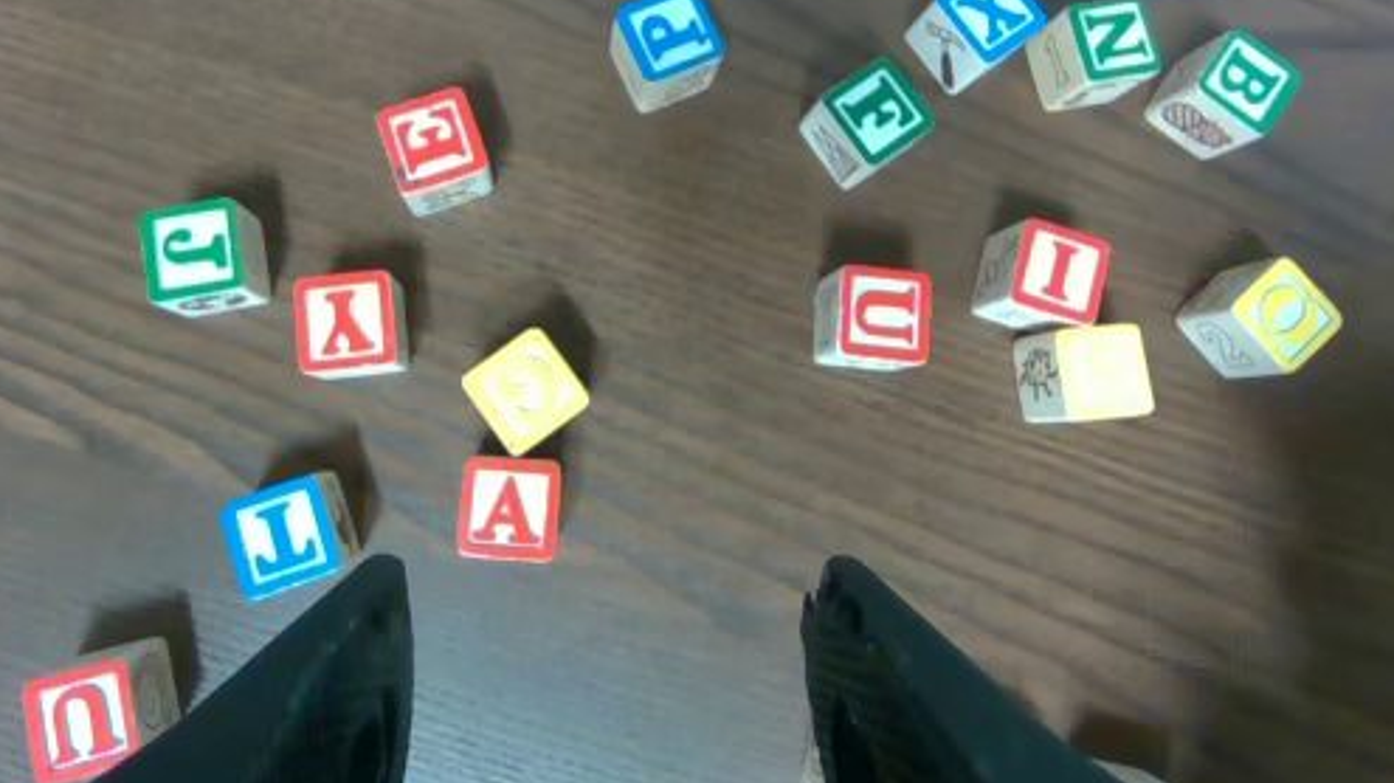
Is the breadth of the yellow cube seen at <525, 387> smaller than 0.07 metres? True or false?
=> True
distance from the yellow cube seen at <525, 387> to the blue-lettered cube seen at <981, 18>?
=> The distance is about 0.201 metres.
